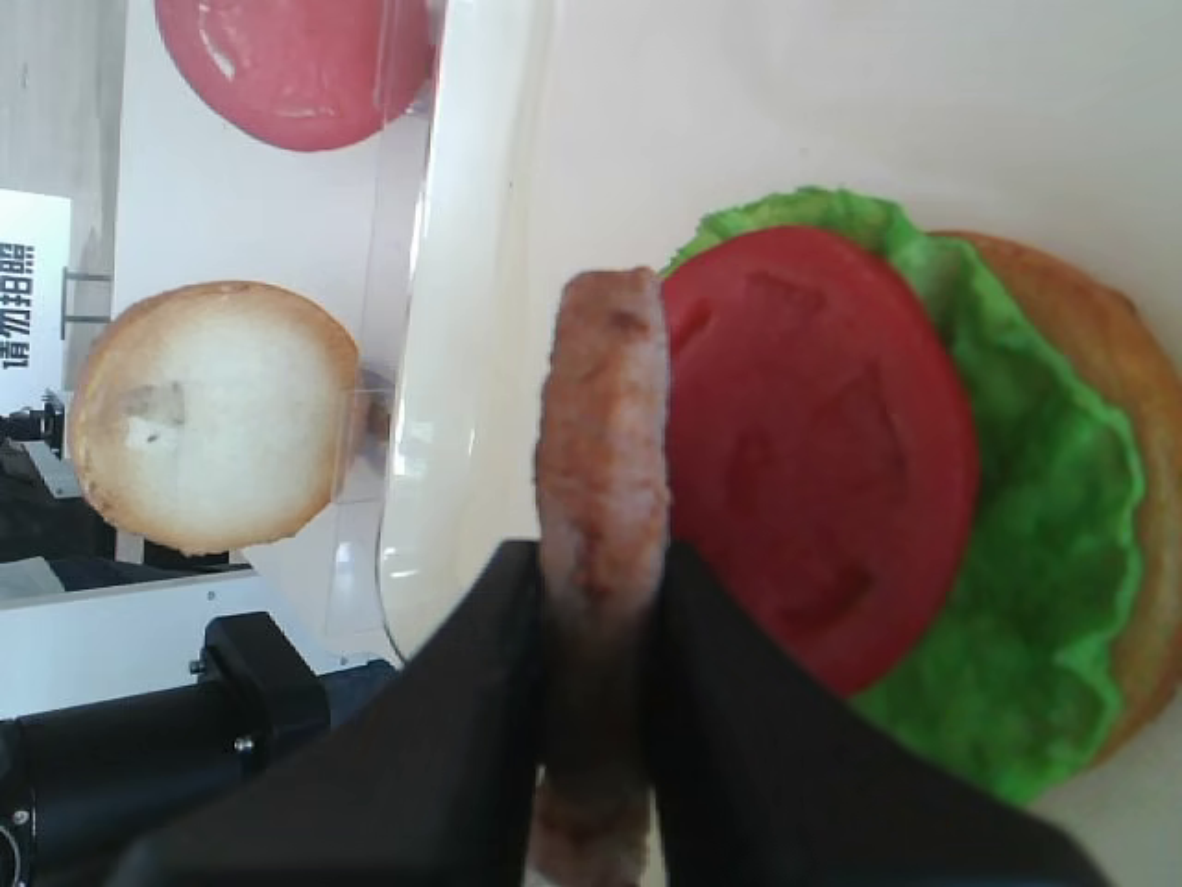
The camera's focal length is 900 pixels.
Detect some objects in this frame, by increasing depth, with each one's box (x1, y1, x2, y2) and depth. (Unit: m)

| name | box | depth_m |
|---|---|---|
| brown burger bun | [942, 231, 1182, 761] | 0.135 |
| green lettuce leaf | [667, 188, 1145, 802] | 0.139 |
| red tomato slice | [663, 227, 979, 695] | 0.152 |
| white tray | [380, 0, 1182, 887] | 0.247 |
| red tomato slice | [155, 0, 430, 152] | 0.278 |
| brown burger bun | [66, 281, 364, 554] | 0.301 |
| white tray | [113, 0, 428, 656] | 0.504 |
| white paper sign | [0, 188, 70, 414] | 2.823 |

